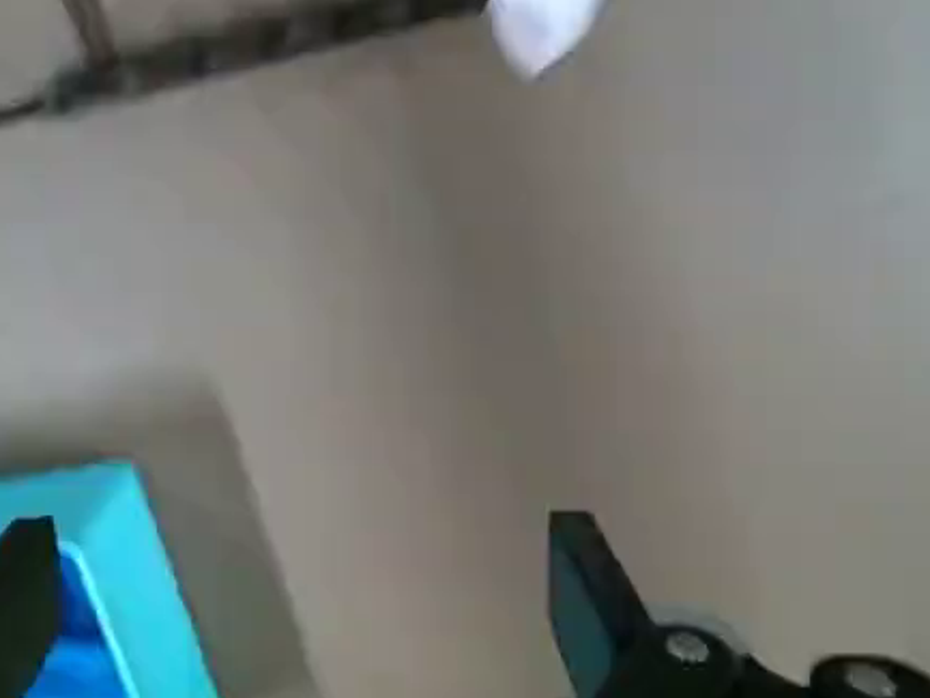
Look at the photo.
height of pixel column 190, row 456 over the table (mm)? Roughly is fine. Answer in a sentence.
Its height is 0 millimetres.
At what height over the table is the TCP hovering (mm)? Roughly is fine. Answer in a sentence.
The drop is 332 millimetres.
